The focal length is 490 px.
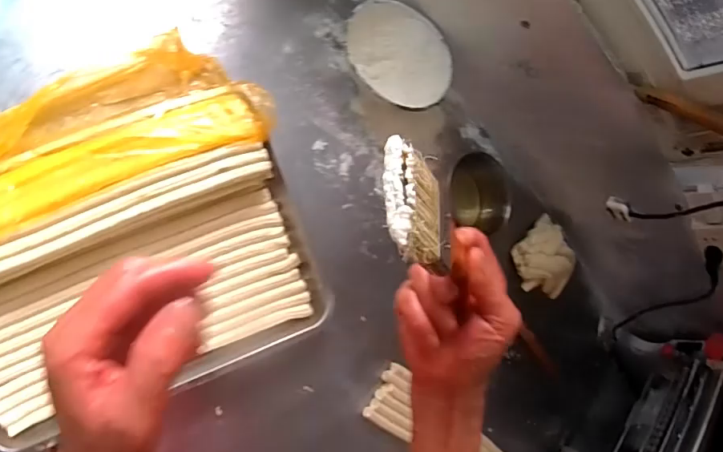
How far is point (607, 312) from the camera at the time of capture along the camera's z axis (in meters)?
1.010

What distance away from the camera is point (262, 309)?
24.42 inches

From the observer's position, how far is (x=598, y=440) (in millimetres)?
979

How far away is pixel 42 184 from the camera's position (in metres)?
0.472

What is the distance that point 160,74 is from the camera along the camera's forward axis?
590mm

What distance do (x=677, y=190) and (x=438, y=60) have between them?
17.38 inches

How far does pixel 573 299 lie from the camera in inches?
40.01

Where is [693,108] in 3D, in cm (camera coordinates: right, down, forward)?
(52.9, -20.0, 63.1)

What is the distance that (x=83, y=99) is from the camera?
0.543 m

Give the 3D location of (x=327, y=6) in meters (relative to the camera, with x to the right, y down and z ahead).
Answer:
(-0.044, -0.358, 0.742)

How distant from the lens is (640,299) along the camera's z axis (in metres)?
0.926

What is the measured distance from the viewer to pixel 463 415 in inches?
14.46

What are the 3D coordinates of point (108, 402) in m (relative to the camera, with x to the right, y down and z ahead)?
(-0.110, 0.076, 0.184)

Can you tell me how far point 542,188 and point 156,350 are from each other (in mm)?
866

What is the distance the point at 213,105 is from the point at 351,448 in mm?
527
